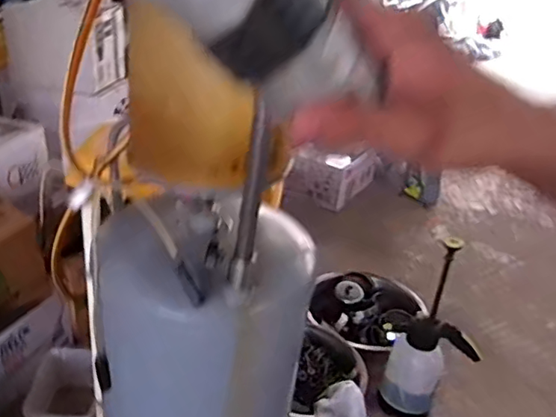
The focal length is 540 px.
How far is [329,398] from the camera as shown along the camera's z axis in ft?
4.577

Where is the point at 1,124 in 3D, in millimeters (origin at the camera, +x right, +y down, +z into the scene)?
(-874, -268, 1595)

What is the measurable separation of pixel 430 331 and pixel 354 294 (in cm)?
43.7

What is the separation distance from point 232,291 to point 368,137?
569 millimetres

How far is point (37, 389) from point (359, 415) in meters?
0.806

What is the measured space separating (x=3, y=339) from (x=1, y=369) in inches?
3.13

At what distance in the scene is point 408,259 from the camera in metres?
2.275

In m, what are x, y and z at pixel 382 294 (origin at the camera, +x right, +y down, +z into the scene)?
(0.322, 0.277, 1.837)

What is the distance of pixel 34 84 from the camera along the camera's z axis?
2076 mm

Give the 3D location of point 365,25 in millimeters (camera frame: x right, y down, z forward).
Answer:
(39, -85, 267)

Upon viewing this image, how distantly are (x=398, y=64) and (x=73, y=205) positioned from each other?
744 millimetres

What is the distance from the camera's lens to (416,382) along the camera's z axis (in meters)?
1.494

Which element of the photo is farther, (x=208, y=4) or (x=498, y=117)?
(x=498, y=117)

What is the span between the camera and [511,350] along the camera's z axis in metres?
1.972

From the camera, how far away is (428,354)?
1.455 meters

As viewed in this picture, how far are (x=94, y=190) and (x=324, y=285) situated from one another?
3.502 feet

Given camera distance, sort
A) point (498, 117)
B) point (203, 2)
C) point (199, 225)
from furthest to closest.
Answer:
point (199, 225)
point (498, 117)
point (203, 2)

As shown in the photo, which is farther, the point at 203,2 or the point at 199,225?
the point at 199,225

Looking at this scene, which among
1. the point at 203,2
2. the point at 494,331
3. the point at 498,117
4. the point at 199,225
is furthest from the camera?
the point at 494,331

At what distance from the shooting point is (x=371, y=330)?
1.726 meters

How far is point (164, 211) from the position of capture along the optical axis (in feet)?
2.829

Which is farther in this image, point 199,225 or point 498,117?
point 199,225

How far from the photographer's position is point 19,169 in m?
1.500
